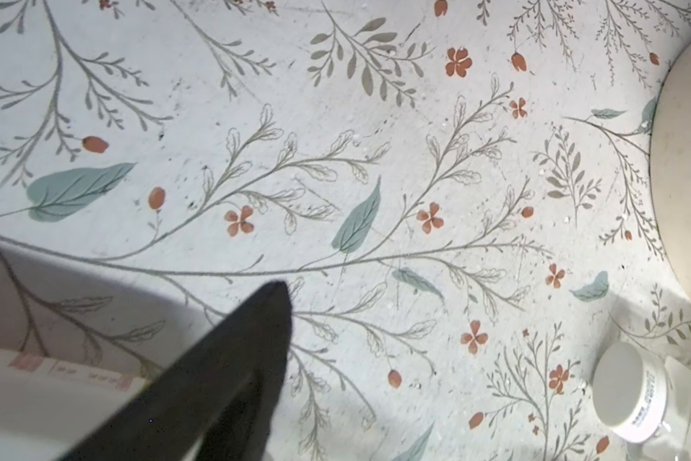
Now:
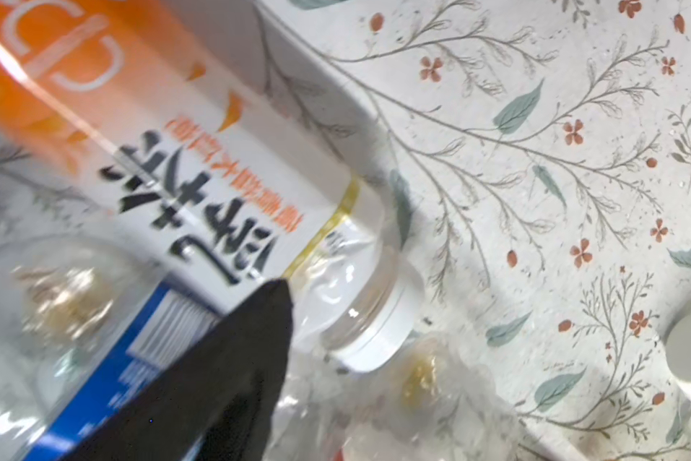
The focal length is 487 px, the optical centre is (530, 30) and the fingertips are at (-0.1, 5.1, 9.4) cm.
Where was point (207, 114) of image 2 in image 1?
out of view
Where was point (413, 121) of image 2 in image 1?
[232, 286]
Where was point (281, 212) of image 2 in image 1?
out of view
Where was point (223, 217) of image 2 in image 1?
out of view
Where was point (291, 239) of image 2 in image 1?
out of view
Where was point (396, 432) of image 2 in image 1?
out of view
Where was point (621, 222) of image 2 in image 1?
[510, 286]
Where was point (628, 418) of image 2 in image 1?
out of view
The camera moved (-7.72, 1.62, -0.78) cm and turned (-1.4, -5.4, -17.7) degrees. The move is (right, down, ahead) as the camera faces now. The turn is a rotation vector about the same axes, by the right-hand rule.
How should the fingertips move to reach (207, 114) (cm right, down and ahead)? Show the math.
In image 1: out of view, so can't triangulate
Depth by eye ≈ 15.8 cm
Right of the camera = (x − centre x) × depth / focal length = (207 − 530) × 15.8 / 487 = -10.5 cm
Down from the camera = (y − centre y) × depth / focal length = (114 − 30) × 15.8 / 487 = 2.7 cm
Offset = (right, down, depth) − fingertips = (-10.5, 2.7, 15.8) − (-0.1, 5.1, 9.4) = (-10.4, -2.4, 6.4) cm
Is that point where the fingertips would close? no
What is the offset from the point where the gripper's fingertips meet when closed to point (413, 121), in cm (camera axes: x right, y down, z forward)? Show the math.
In image 1: (232, 286)
Lens distortion: small
With the camera's turn undone = (232, 286) rotated by (1.4, 5.4, 17.7) degrees = (237, 169)
Shift in x = 237 − 413 = -176 px
Pixels from centre = 237 − 530 = -293 px
Depth = (focal length × move right − pixels from centre × move ahead) / shift = (487 × (-7.72) − (-293) × (-0.78)) / (-176) = (-3759.64 − 228.54) / (-176) = -3988.18 / (-176) = 22.7 cm
Right of the camera ≈ -5.4 cm
Down from the camera ≈ 4.0 cm
Offset = (right, down, depth) − fingertips = (-5.4, 4.0, 22.7) − (-0.1, 5.1, 9.4) = (-5.3, -1.1, 13.3) cm
Is that point where the fingertips would close? no
